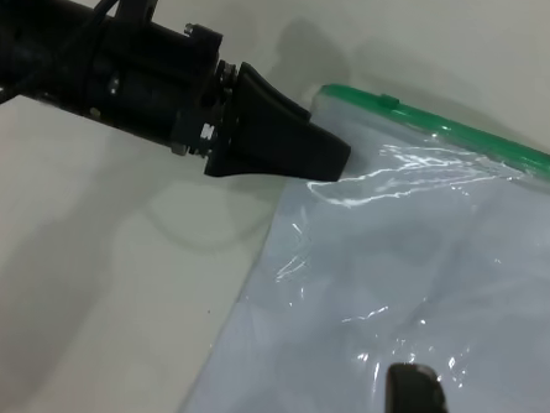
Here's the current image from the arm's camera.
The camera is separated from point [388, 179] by 40.5 centimetres.
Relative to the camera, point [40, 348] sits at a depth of 51.9 centimetres.
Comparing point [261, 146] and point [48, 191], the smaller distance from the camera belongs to point [261, 146].
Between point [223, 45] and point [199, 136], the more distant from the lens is point [223, 45].
